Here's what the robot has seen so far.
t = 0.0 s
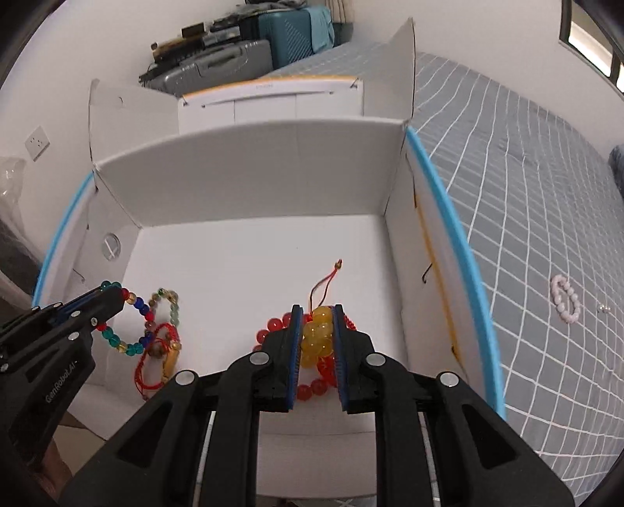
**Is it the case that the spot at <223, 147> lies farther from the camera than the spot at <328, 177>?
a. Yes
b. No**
b

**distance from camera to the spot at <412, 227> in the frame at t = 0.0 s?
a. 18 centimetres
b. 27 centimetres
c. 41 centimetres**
a

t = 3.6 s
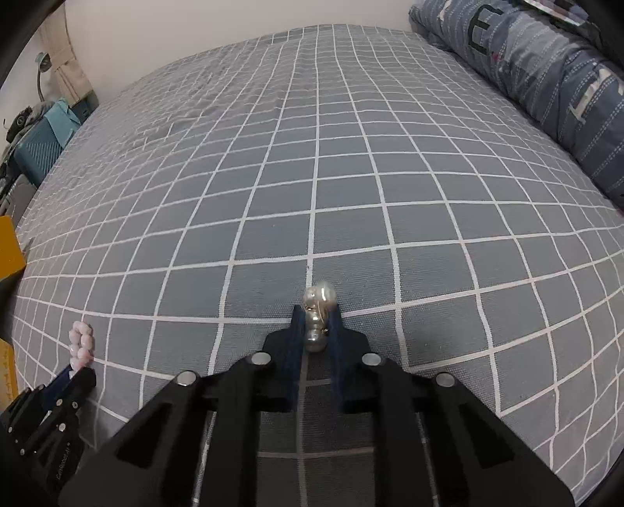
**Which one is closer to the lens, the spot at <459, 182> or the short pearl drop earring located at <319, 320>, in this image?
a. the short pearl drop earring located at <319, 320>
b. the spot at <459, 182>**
a

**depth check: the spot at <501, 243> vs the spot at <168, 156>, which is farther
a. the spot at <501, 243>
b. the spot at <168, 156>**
b

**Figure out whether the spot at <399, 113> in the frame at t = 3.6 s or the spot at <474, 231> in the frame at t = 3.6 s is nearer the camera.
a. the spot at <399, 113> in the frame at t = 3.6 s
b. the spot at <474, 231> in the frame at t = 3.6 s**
b

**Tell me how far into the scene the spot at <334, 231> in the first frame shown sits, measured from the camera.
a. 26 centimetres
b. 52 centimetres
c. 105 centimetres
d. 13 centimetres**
a

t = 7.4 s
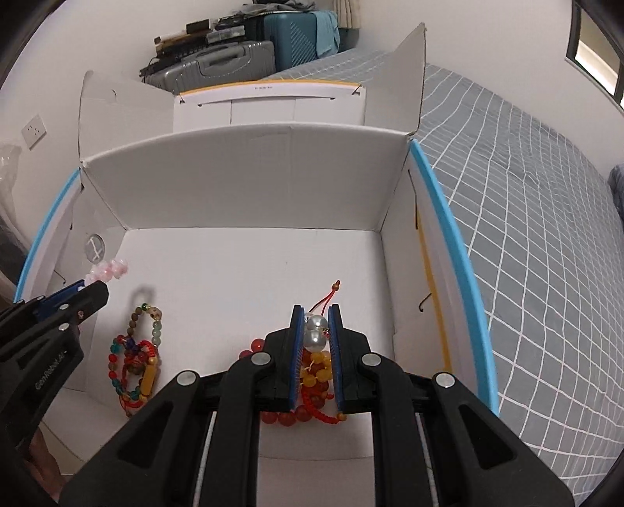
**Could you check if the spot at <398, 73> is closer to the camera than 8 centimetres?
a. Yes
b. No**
b

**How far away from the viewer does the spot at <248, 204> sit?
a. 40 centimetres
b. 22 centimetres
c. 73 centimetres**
b

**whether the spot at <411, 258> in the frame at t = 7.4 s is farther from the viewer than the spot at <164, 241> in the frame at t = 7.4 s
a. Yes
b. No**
b

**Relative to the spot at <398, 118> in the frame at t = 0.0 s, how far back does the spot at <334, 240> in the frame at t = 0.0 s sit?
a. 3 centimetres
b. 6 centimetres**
b

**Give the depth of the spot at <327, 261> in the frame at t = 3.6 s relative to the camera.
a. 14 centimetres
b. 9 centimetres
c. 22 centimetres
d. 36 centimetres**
a

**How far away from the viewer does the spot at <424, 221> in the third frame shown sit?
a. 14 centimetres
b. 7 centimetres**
a

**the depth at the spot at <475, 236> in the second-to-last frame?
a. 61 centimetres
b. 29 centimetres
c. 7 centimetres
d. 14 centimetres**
d

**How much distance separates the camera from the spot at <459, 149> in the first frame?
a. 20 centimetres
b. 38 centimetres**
b

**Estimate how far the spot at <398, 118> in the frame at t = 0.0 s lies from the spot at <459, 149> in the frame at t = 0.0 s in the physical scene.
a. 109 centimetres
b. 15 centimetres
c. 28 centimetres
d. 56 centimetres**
c

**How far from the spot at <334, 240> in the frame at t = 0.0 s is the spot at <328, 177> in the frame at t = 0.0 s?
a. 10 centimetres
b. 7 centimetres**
b

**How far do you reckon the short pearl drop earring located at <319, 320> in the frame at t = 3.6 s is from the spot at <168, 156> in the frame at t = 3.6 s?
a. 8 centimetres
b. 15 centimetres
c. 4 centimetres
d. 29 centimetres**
d

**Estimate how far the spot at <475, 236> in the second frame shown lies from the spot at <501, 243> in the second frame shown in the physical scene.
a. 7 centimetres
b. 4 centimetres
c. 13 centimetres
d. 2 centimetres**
d

